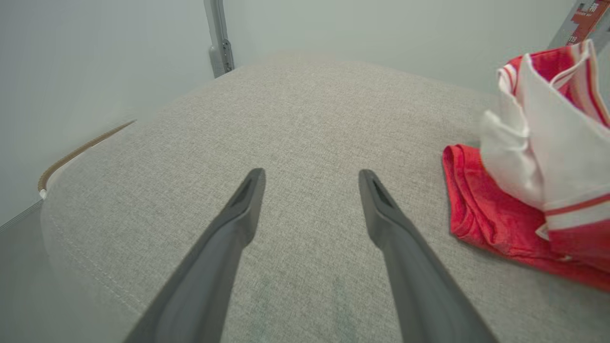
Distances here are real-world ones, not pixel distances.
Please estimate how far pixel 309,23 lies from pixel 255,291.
Around 0.74 m, point to point.
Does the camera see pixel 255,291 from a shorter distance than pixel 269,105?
yes
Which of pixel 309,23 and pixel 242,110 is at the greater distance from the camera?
pixel 309,23
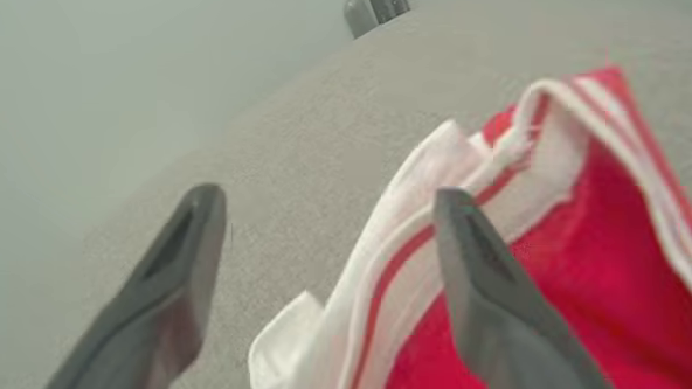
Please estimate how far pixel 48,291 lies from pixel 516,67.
Around 0.34 m, point to point.
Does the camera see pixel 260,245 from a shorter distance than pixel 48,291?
yes
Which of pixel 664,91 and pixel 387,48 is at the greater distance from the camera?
pixel 387,48
